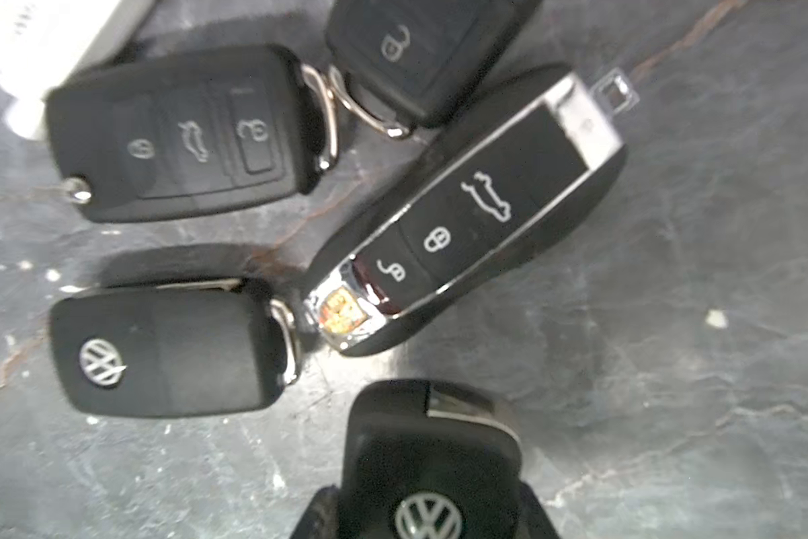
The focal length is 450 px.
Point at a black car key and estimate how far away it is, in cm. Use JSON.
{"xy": [523, 165], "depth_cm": 8.6}
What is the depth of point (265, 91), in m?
0.095
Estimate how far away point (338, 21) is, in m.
0.090
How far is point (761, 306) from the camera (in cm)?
10.1
